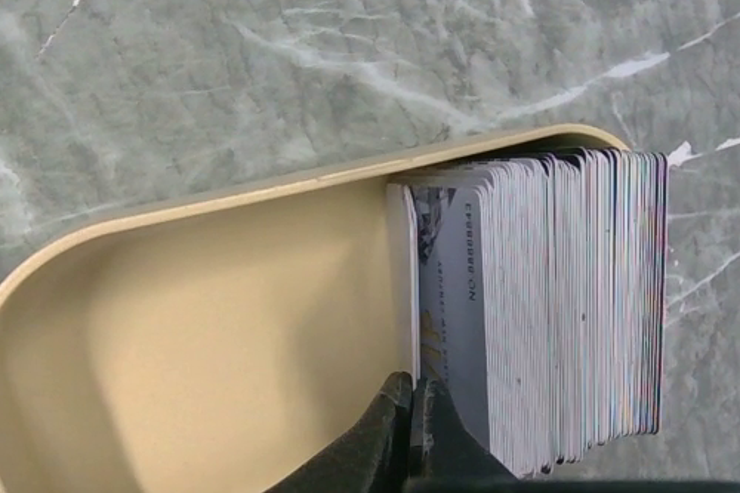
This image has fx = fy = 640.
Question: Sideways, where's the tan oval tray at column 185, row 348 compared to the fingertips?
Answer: left 6.9 centimeters

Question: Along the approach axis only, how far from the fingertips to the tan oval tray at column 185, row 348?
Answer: 2.8 centimeters

